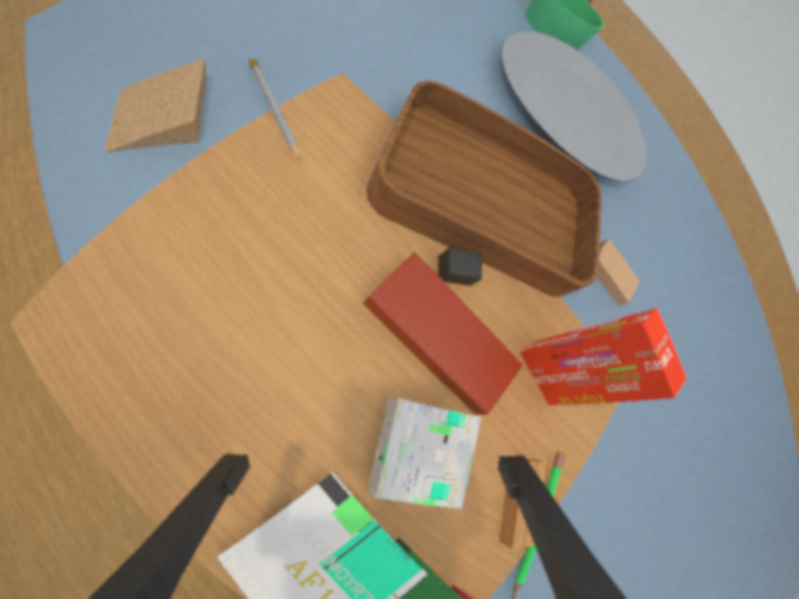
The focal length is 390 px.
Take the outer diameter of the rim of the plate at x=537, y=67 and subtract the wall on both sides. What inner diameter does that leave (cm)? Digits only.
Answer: 23.7
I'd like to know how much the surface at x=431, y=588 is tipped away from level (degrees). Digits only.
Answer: 0
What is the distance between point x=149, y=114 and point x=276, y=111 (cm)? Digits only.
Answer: 10.8
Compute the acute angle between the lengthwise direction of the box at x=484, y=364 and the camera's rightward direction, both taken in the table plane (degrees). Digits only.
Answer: 42
